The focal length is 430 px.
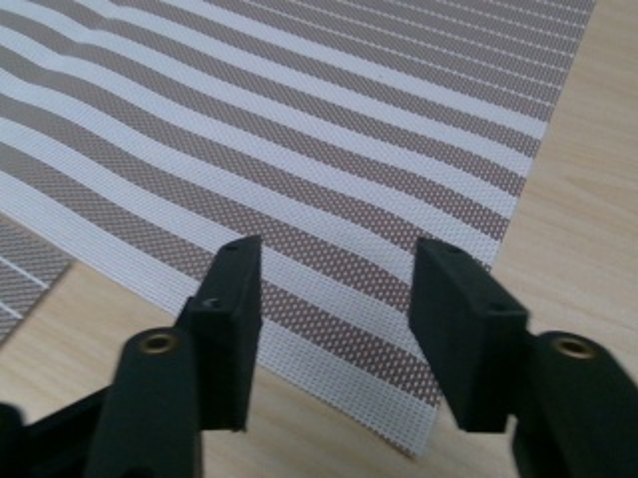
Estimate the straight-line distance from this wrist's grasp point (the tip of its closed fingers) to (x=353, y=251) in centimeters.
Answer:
4.9

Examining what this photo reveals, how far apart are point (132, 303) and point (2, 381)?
0.046 m

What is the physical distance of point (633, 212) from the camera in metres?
0.173

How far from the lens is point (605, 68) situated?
21.4cm

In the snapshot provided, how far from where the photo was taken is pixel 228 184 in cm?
17.4

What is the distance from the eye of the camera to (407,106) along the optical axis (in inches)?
7.80

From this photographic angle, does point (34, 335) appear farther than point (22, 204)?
No

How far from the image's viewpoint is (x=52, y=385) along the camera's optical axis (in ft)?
0.439

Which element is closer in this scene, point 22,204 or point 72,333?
point 72,333

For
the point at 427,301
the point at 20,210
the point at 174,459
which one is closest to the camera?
the point at 174,459

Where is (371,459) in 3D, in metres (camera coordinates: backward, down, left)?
(-0.127, 0.064, -0.015)

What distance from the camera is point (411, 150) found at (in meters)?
0.185

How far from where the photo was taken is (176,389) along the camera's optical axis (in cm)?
5.8

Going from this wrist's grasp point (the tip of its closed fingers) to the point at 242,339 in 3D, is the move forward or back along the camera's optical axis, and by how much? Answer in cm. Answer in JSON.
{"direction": "back", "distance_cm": 3.9}

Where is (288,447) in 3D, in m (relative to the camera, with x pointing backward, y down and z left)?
(-0.128, 0.062, 0.009)

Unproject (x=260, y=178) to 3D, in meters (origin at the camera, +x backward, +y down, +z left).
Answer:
(-0.176, -0.025, 0.024)

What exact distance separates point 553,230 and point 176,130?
159 millimetres

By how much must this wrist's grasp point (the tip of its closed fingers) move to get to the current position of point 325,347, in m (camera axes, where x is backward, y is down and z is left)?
(-0.030, 0.029, 0.000)

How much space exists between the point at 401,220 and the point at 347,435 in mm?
79

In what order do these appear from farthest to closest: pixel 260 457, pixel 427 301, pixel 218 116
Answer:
pixel 218 116 > pixel 260 457 > pixel 427 301

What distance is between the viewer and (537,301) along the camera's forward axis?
0.504 feet

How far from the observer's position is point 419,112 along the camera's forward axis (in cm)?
19.6

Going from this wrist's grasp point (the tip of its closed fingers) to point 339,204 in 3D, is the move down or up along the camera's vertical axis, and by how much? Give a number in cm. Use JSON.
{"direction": "up", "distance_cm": 2.0}

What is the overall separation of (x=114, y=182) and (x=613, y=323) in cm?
19.1

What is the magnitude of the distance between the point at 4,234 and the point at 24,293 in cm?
2.9

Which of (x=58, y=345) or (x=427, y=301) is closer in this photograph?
(x=427, y=301)

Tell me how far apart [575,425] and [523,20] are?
9.25 inches
